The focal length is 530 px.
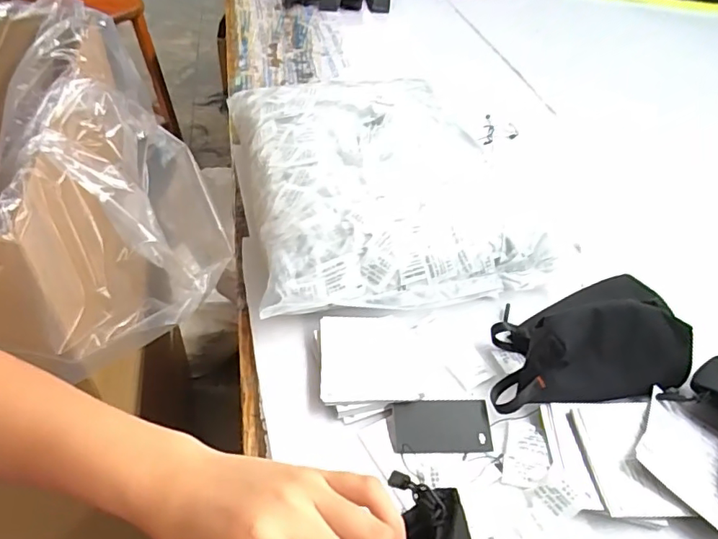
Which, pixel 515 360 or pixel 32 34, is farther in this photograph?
pixel 32 34

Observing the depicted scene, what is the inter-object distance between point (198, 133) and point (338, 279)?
2.04 m

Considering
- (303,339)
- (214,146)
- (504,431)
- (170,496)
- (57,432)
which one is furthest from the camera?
(214,146)

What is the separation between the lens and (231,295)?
3.711 ft

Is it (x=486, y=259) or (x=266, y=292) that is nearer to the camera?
(x=266, y=292)

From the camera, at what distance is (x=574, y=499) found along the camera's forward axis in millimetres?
449

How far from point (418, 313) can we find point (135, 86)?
1.836 feet

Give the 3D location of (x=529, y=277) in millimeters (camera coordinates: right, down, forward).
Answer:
(205, 10, 642)

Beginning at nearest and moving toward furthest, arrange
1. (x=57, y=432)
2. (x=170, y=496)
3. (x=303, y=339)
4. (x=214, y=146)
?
(x=170, y=496), (x=57, y=432), (x=303, y=339), (x=214, y=146)

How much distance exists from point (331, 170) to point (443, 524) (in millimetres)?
477

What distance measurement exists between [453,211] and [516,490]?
30.8 centimetres

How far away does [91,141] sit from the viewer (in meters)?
0.53

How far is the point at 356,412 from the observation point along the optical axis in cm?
51.0

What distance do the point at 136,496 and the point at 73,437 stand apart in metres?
0.05

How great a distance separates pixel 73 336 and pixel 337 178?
1.098 feet

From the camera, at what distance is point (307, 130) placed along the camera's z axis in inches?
28.48

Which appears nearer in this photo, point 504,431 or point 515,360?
point 504,431

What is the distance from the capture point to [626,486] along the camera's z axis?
462 mm

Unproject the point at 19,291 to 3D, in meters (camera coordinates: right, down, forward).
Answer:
(-0.267, 0.017, 0.418)

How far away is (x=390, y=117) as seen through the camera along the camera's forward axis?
735 mm

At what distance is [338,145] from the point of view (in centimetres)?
69.6

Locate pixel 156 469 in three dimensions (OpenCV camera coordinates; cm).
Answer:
(-10.2, 10.0, 26.7)

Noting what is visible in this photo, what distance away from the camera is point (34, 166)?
0.46 metres
